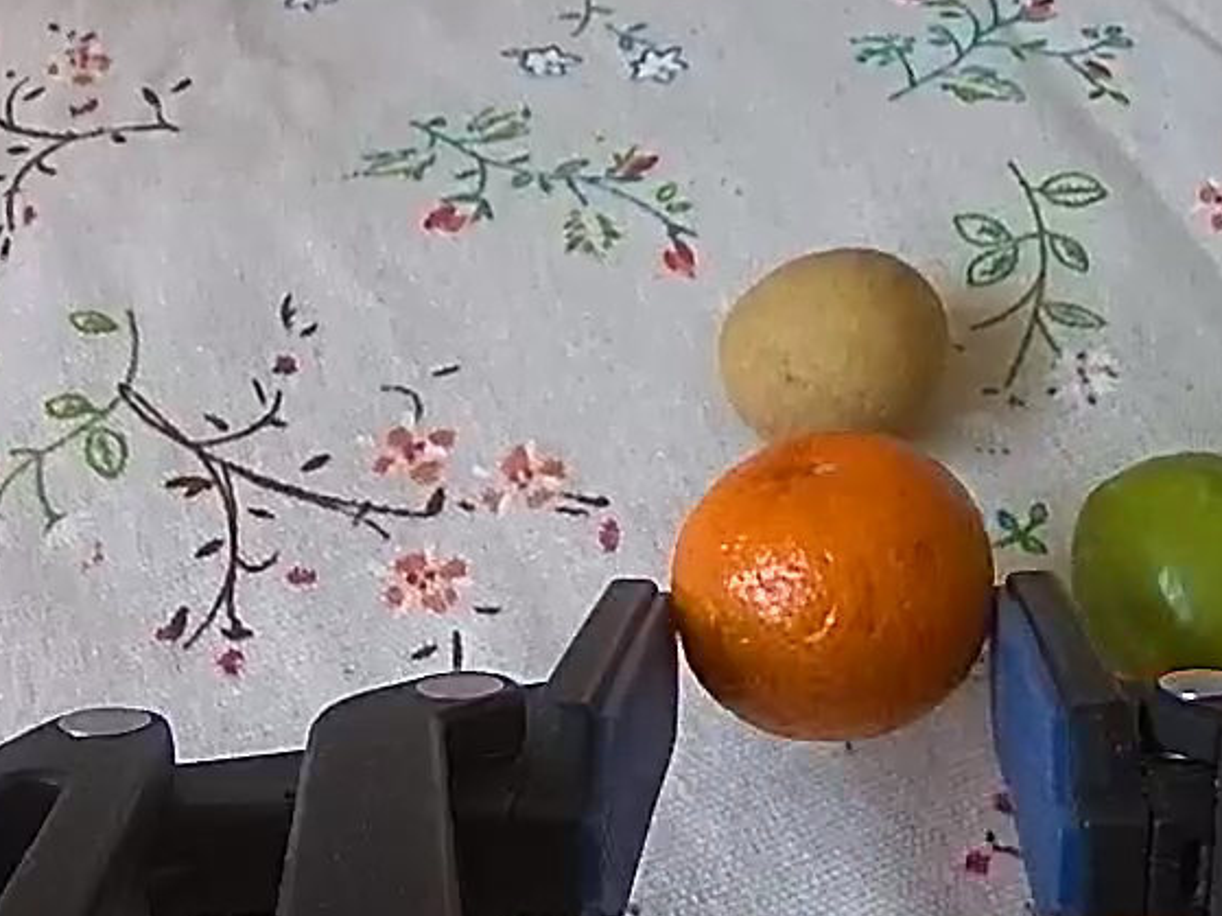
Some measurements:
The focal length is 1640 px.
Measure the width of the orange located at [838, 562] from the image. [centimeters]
roughly 3 cm
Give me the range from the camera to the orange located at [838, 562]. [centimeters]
It's about 15 cm away.
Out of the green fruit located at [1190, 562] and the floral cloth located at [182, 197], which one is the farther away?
The floral cloth, by depth.
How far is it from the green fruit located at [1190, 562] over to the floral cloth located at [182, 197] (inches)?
About 6 in apart.
